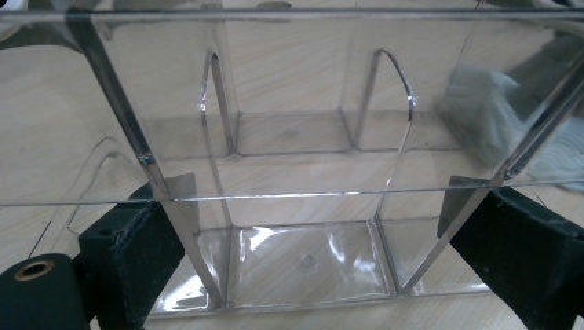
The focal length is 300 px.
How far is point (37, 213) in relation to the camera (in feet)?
0.557

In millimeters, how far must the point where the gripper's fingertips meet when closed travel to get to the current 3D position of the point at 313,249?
54

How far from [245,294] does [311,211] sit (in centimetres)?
6.1

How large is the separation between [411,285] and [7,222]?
0.709 feet

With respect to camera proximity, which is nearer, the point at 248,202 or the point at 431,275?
the point at 431,275

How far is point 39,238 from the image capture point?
15.9 centimetres

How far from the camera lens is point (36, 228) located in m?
0.163

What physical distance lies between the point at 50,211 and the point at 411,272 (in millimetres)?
200

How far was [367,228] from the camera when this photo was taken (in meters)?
0.163

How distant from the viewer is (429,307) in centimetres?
13.4

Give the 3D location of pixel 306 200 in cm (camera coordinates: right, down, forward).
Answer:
(0.8, 2.1, 17.7)

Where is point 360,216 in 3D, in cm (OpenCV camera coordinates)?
(3.8, 2.9, 16.8)

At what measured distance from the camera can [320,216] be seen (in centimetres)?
16.9

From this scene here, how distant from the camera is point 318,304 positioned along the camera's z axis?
0.443 feet

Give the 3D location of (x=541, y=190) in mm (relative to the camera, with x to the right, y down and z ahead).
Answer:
(153, 15, 181)

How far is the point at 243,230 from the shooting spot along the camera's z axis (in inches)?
6.39

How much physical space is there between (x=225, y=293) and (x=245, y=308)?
11 millimetres

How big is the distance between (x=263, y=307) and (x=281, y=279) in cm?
1.5

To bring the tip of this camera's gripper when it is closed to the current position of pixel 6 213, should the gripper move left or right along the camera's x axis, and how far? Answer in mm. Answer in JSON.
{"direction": "left", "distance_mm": 173}

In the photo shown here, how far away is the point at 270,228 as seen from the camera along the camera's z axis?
16.3 centimetres

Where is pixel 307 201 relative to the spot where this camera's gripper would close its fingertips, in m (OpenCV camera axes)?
(0.000, 0.014, 0.063)

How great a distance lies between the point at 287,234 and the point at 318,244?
18 mm

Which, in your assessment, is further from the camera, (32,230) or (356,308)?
(32,230)
